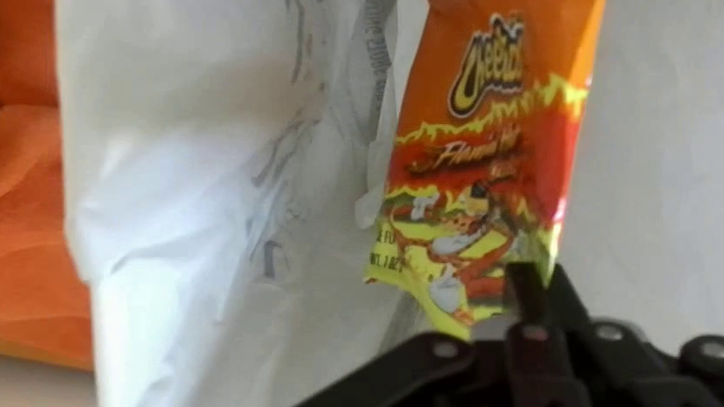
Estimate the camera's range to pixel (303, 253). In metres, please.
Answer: It's 0.283 metres away.
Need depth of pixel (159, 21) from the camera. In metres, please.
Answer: I'd say 0.156 metres.
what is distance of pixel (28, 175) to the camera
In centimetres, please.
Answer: Around 40.0 centimetres.
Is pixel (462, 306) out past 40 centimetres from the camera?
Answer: no
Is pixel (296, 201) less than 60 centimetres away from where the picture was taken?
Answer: yes
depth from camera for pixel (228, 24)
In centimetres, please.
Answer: I'd say 18.2 centimetres.
